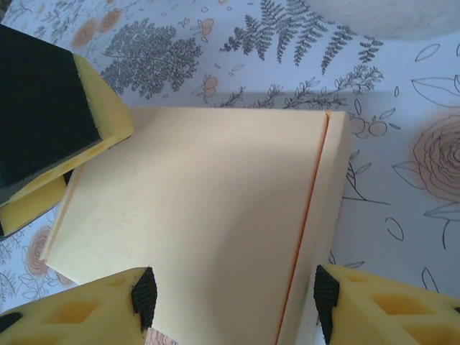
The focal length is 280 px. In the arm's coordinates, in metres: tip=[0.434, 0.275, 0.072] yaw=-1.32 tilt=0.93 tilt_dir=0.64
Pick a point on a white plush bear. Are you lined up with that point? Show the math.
White plush bear: pixel (403, 19)
Spot straight below the gripper: (249, 280)
Offset right in the picture ≈ 0.081 m
Offset up in the picture ≈ 0.129 m
Picture right, in the arm's axes = (cos(yaw), sin(yaw)) = (cos(-1.32), sin(-1.32)) = (0.248, -0.969)
Picture up, in the arm's axes = (-sin(yaw), cos(yaw)) = (0.969, 0.248)
Move = offset right × picture right + offset up × picture up = 0.081 × (0.248, -0.969) + 0.129 × (0.969, 0.248) = (0.145, -0.046) m
Target = tip + move = (0.434, 0.275) + (0.145, -0.046) = (0.579, 0.229) m
Distance to move = √(0.145² + (-0.046)²) = 0.152 m
Lined up (within 0.02 m)? 0.152 ≥ 0.02, so no
